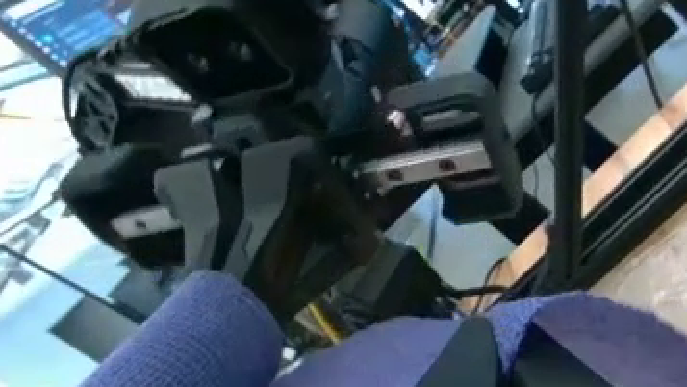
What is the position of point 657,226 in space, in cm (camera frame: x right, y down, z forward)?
(25.7, 2.6, 47.9)

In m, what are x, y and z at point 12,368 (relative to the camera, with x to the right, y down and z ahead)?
(-2.128, 1.152, 4.359)

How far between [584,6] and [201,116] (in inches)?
12.15

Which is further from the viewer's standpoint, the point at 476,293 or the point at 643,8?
the point at 643,8

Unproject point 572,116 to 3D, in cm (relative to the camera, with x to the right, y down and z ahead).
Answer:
(17.7, -6.0, 46.6)

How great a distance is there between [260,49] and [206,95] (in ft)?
0.120

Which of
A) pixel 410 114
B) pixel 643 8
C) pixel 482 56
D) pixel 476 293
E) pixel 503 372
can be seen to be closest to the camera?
pixel 503 372

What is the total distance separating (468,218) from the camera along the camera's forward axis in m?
0.236

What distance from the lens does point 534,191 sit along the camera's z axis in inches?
35.21

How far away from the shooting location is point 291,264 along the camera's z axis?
0.221 meters

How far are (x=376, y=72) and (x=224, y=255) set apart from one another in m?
0.121

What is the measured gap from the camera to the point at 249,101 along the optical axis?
0.247 m

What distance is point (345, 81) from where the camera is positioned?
0.259 metres

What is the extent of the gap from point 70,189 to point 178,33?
0.301 feet

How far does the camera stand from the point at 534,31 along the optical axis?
3.246 ft

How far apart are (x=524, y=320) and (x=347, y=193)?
0.449 feet

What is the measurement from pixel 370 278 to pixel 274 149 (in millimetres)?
338

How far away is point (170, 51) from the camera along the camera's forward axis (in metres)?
0.232

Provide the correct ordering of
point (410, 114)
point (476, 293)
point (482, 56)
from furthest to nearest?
point (482, 56) → point (476, 293) → point (410, 114)

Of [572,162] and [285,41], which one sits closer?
[285,41]

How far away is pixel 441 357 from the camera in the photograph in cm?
8.1

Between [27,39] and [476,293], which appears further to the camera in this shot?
[27,39]

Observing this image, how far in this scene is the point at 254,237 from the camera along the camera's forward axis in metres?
0.219
